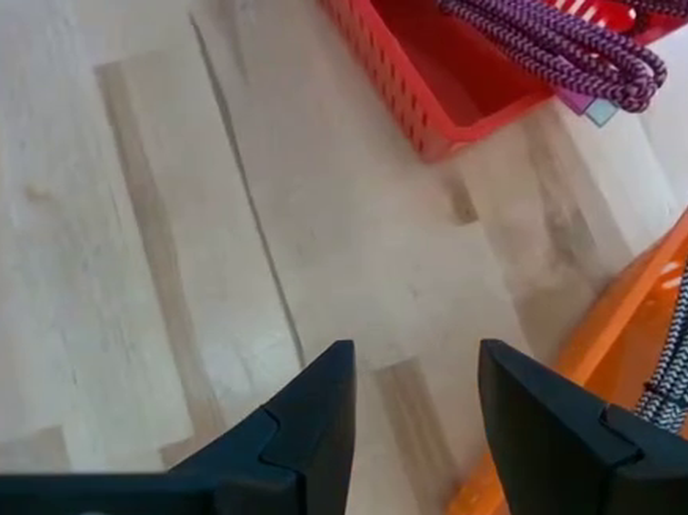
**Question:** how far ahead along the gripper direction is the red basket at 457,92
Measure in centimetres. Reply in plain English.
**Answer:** Moving straight along its axis, the tool tip reaches the level of the red basket at 457,92 after 13.8 centimeters.

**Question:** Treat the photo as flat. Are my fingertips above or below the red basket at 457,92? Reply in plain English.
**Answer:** The fingertips appear below the red basket at 457,92 in the photo.

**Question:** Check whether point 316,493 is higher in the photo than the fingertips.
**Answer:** No.

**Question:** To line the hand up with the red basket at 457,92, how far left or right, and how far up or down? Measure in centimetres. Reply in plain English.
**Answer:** To line the gripper up with the red basket at 457,92, it should move 2.2 centimeters right and 5.4 centimeters up.

